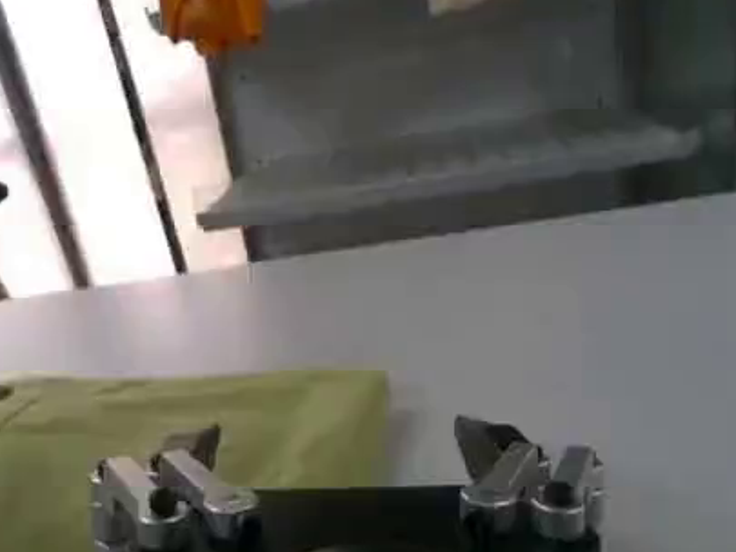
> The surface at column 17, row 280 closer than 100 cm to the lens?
no
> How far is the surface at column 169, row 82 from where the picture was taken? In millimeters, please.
about 1606 mm
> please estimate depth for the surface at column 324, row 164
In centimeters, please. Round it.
about 135 cm
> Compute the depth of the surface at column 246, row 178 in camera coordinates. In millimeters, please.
about 1379 mm
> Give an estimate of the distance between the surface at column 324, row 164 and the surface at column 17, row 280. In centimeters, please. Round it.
about 128 cm
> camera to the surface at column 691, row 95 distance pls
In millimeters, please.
about 1094 mm
